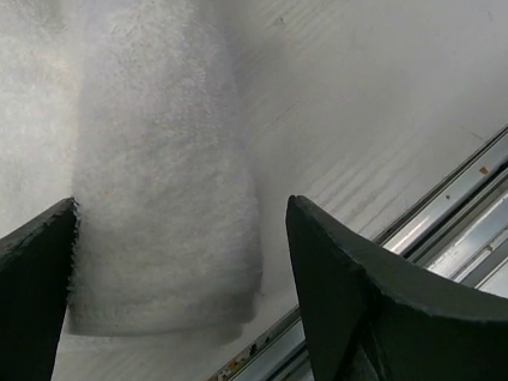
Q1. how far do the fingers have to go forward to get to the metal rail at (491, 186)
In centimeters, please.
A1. 3 cm

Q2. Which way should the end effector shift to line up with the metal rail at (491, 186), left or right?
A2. right

